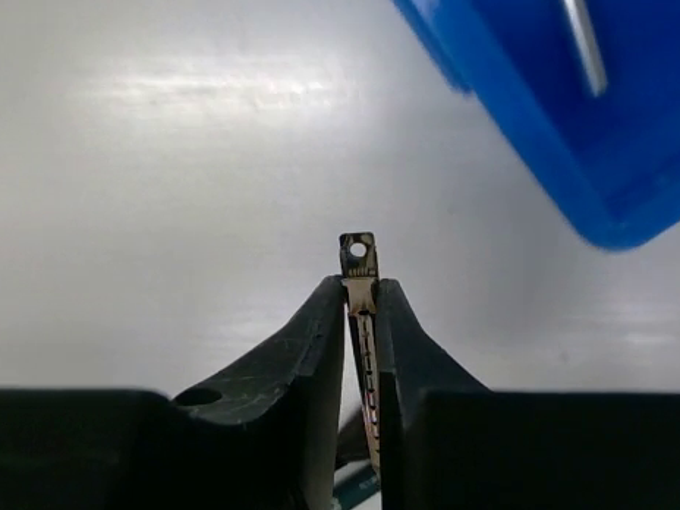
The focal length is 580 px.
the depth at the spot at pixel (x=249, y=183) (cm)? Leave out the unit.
25.0
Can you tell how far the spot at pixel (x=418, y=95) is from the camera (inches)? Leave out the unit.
9.0
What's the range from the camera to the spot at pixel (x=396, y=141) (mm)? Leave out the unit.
235
